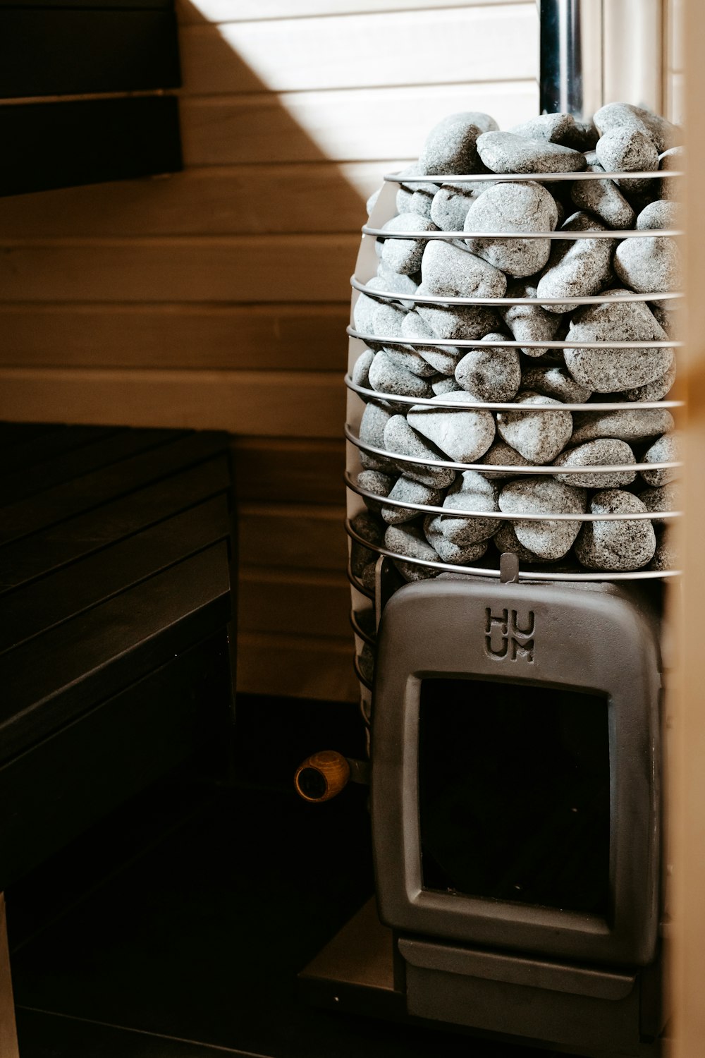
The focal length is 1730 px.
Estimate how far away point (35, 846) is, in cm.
157.5
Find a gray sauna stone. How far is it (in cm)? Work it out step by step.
Location: (526, 154)
Endpoints: (478, 148), (584, 163)
Size in pixels = sqrt((584 - 478)^2 + (163 - 148)^2) = 107 px
True size ≈ 10.6 cm
Distance from the camera = focal length * true size / size in pixels = 1730 * 10.6 / 107 = 171.4 cm
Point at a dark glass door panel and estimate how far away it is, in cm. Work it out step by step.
Location: (516, 793)
Endpoints: (476, 681), (556, 906)
Size in pixels = sqrt((556 - 476)^2 + (906 - 681)^2) = 239 px
True size ≈ 24.1 cm
Distance from the camera = focal length * true size / size in pixels = 1730 * 24.1 / 239 = 174.4 cm
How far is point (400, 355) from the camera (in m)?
1.761
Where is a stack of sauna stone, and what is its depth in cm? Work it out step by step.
Location: (533, 361)
Endpoints: (491, 564), (562, 116)
Size in pixels = sqrt((562 - 491)^2 + (564 - 116)^2) = 454 px
True size ≈ 44.2 cm
Distance from the camera = focal length * true size / size in pixels = 1730 * 44.2 / 454 = 168.4 cm
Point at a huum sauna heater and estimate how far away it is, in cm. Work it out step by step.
Location: (506, 719)
Endpoints: (493, 173), (512, 1036)
Size in pixels = sqrt((512 - 493)^2 + (1036 - 173)^2) = 863 px
True size ≈ 85.7 cm
Distance from the camera = focal length * true size / size in pixels = 1730 * 85.7 / 863 = 171.8 cm
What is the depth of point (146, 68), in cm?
218.1
